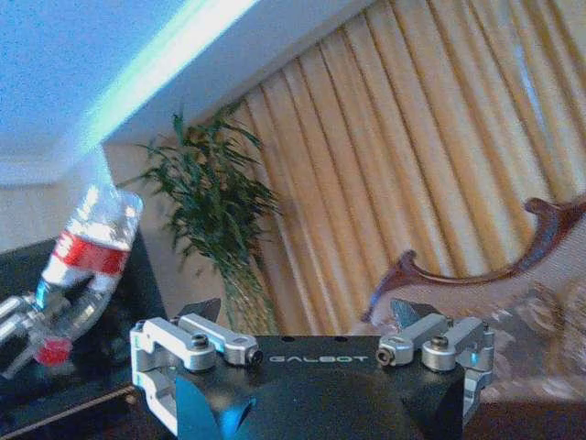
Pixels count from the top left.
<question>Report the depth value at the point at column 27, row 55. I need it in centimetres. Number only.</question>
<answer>190.7</answer>
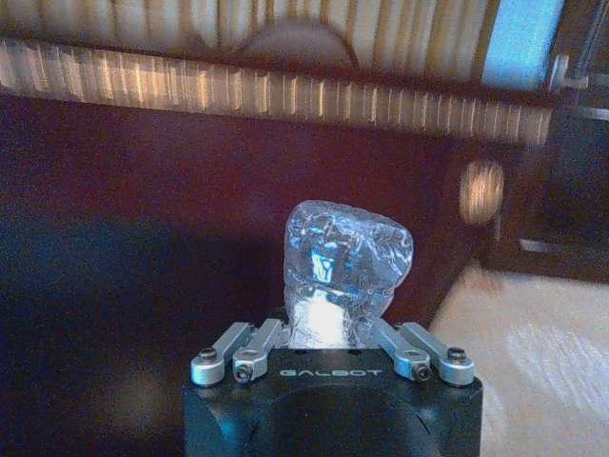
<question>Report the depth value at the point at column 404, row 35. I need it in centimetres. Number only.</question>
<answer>181.8</answer>
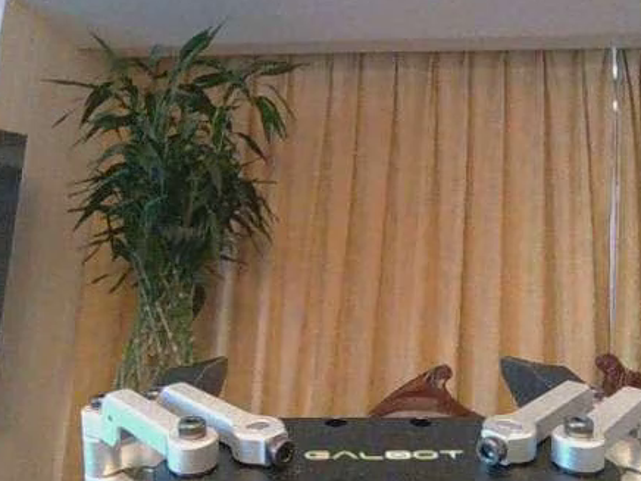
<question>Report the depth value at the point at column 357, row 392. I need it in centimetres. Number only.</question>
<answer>262.5</answer>
